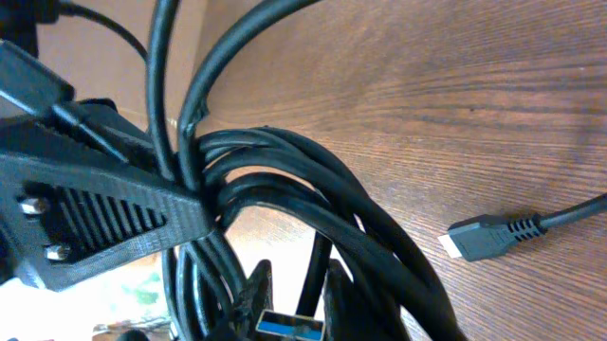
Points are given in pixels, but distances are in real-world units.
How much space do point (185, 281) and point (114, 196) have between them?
1.69 inches

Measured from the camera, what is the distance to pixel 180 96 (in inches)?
33.77

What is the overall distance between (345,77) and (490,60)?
0.432ft

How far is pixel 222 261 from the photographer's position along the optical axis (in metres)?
0.120

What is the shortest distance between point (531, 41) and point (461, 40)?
1.66 inches

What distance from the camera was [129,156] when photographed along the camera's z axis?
11.3cm

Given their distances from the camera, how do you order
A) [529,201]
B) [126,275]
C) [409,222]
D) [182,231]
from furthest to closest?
[126,275]
[409,222]
[529,201]
[182,231]

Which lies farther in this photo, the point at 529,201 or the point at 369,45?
the point at 369,45

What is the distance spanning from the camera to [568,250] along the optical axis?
0.137 meters

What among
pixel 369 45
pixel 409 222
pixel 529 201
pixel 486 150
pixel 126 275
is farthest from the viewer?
pixel 126 275

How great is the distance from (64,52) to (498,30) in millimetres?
864

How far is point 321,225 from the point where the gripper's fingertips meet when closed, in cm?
2.2

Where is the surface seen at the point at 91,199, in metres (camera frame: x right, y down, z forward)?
(-0.075, 0.011, 0.110)

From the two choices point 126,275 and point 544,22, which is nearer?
point 544,22

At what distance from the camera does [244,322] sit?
6.3cm

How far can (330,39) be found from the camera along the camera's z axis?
1.053 ft

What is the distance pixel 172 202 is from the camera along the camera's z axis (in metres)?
0.108

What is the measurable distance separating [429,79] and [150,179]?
0.619 ft

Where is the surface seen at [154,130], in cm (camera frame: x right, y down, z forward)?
(-4.8, -1.3, 10.0)

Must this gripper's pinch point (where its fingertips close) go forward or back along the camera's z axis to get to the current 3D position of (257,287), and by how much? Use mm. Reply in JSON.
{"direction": "back", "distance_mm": 19}

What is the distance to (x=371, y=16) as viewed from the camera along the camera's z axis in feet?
0.896

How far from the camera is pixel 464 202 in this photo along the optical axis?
180 mm

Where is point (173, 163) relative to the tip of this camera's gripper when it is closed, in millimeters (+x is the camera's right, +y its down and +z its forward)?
(-45, -37, 13)

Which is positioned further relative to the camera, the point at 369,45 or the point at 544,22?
the point at 369,45

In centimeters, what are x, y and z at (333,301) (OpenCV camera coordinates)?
(0.8, 3.1, 7.2)

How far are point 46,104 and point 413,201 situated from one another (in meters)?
0.199

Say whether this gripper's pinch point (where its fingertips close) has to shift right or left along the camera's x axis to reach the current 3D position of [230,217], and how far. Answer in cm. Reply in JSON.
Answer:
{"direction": "left", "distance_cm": 2.6}
